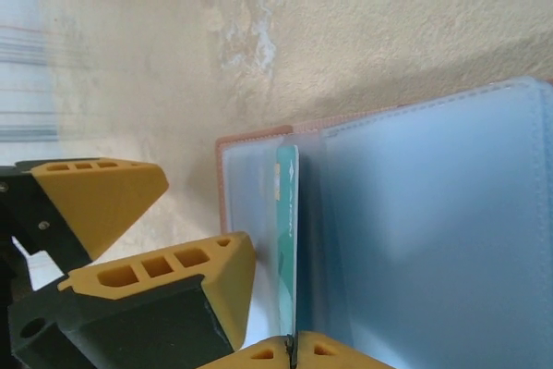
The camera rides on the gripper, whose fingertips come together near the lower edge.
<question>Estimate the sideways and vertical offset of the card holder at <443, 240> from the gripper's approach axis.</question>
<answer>right 3.5 centimetres, up 3.0 centimetres</answer>
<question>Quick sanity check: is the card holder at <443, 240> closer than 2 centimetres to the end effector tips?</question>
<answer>no</answer>
